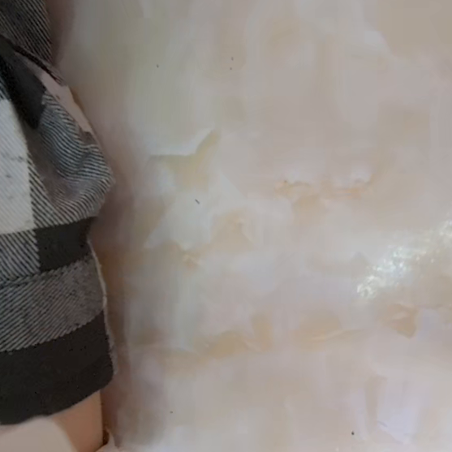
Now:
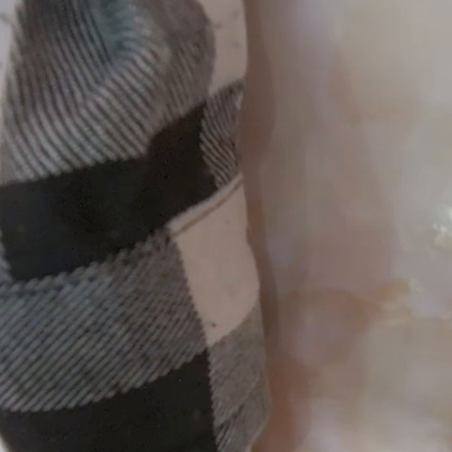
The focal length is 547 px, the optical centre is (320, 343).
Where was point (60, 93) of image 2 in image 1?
moved
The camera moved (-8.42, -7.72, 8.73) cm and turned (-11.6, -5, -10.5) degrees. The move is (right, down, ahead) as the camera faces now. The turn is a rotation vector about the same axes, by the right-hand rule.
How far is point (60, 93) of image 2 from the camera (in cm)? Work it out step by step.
Match in image 1: it moved, so can't triangulate
Depth by eye ≈ 7.5 cm
